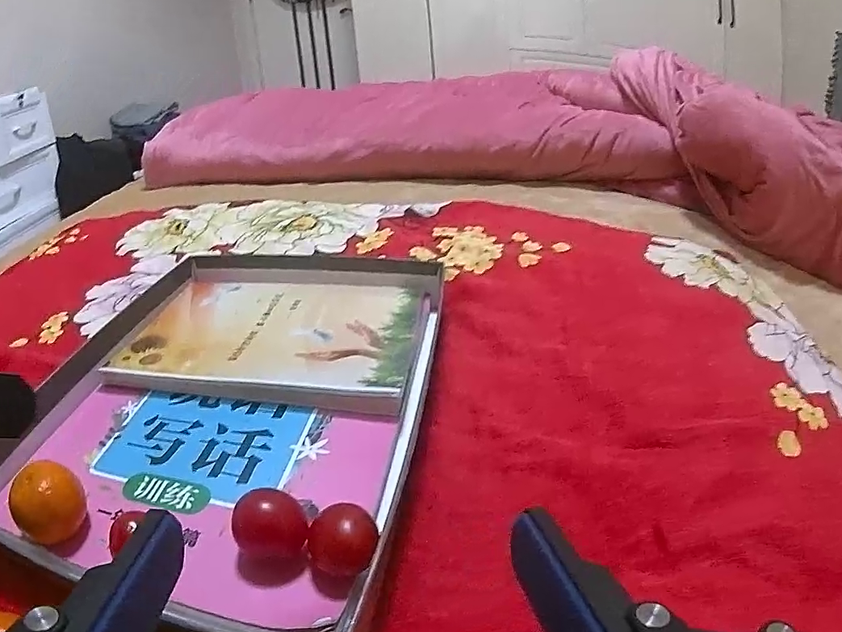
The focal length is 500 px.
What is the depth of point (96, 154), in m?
1.461
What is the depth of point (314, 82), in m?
2.973
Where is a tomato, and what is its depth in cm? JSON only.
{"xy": [345, 535], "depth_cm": 18.1}
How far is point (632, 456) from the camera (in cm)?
22.0
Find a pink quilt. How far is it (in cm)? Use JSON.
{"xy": [349, 133], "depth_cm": 70.1}
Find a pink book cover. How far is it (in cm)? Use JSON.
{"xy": [187, 455], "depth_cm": 25.5}
